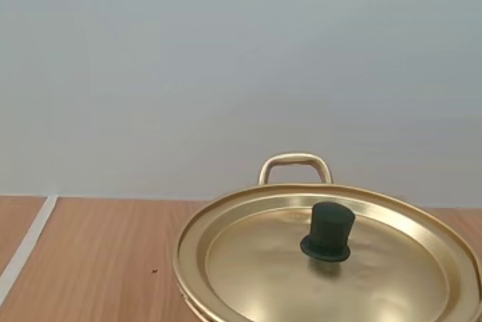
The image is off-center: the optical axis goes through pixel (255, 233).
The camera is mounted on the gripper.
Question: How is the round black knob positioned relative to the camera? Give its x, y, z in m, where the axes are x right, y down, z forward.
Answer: (0.036, 0.006, 0.275)

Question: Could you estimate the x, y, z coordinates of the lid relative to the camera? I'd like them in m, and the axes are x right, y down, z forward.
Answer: (0.028, 0.020, 0.268)

